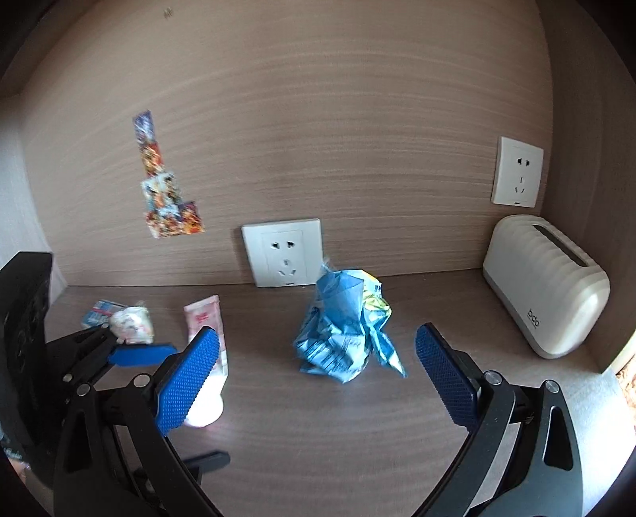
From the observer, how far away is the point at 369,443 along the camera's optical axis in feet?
0.455

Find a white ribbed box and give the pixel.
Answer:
[545,286]

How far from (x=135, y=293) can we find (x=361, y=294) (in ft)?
1.157

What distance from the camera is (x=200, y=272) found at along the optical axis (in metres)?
0.303

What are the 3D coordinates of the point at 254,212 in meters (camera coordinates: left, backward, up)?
(0.068, -0.257, 0.054)

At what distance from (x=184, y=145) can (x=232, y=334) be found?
0.690 feet

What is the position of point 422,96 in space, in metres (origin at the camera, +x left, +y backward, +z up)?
(-0.103, -0.182, 0.161)

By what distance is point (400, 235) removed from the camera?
0.269 m

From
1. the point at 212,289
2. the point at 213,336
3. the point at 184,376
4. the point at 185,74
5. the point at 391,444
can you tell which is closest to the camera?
the point at 184,376

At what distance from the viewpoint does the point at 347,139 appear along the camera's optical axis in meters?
0.212

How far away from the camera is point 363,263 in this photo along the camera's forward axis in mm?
290

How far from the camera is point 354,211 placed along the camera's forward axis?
25.4cm

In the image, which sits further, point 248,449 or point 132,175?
point 132,175

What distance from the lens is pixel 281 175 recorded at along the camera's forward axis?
23.4 centimetres

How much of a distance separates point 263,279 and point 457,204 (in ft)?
0.817

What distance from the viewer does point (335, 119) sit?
0.662ft

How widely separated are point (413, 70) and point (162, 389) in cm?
28.9

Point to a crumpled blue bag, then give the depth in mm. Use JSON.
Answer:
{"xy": [342, 334], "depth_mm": 156}

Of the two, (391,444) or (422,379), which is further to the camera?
(422,379)
